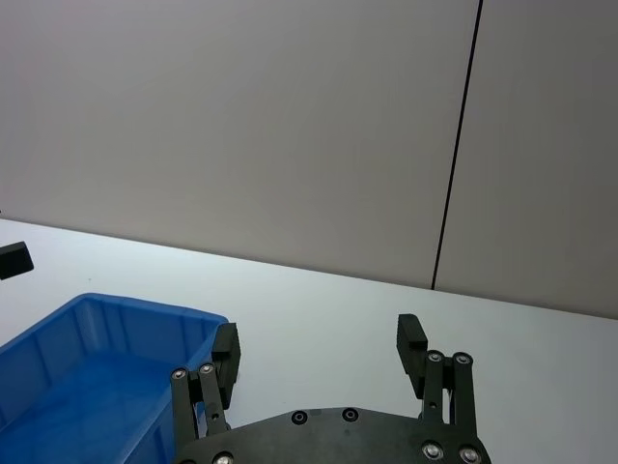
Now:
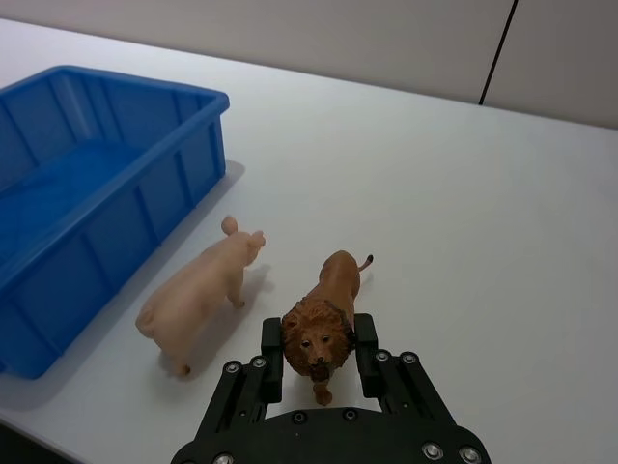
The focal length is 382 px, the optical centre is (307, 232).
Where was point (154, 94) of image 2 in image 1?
[164, 317]
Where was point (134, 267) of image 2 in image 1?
out of view
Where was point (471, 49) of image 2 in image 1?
[419, 248]
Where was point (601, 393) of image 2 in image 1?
out of view
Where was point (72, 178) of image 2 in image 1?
[84, 396]
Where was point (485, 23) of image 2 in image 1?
[426, 231]
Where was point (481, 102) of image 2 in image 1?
[433, 287]
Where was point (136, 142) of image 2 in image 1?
[142, 353]
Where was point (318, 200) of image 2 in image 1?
[306, 404]
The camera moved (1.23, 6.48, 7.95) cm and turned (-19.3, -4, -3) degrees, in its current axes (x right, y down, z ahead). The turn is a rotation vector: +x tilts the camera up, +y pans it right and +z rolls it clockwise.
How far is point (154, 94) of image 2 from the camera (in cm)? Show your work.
Match in image 1: (164, 317)
Lens distortion: small
Without the rotation = (164, 317) rotated by (19.3, 4, 3) degrees = (195, 180)
Disparity in y = 180 - 94 = 86 px
Pixels from centre = 180 - 232 = -52 px
Depth = (focal length * move down - pixels from centre * move ahead) / disparity = (382 * 6.48 - (-52) * 7.95) / 86 = (2475.36 - (-413.4)) / 86 = 2888.76 / 86 = 33.6 cm
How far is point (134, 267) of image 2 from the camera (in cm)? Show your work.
Match in image 1: out of view, so can't triangulate
Estimated depth ≈ 26.2 cm
